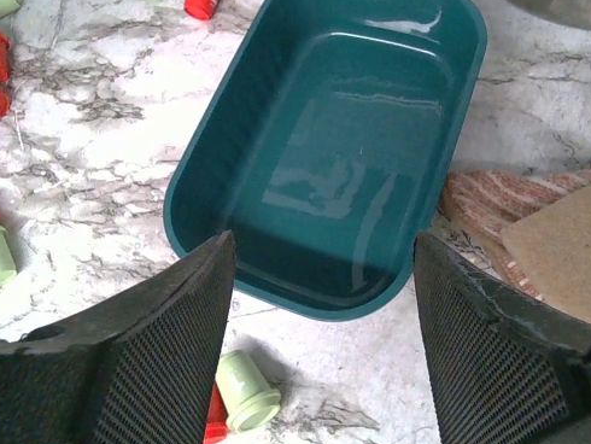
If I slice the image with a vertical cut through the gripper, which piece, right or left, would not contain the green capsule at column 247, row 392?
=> right
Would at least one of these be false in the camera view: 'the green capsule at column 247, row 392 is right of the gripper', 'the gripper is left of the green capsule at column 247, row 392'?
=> yes
